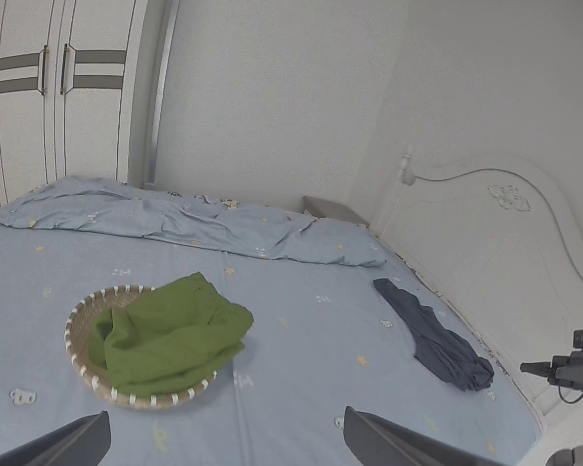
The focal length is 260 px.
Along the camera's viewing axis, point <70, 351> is 10 in out.
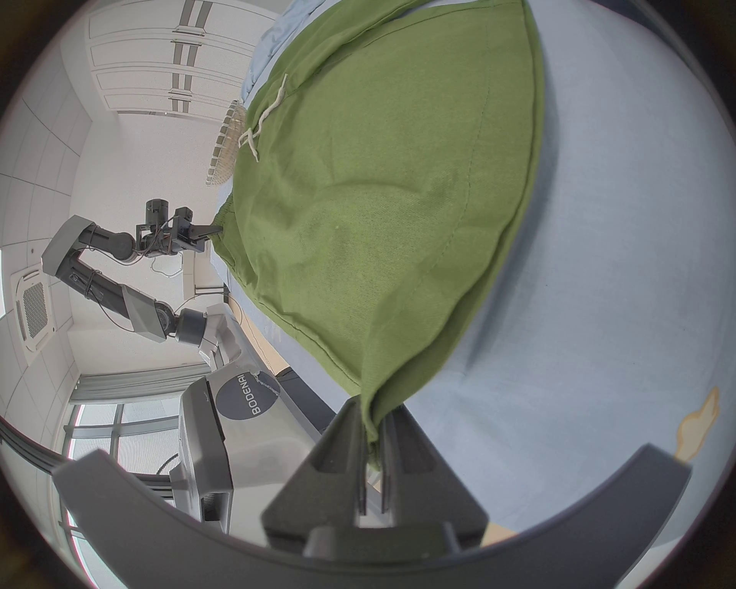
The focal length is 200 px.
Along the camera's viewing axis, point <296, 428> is 6 in out.
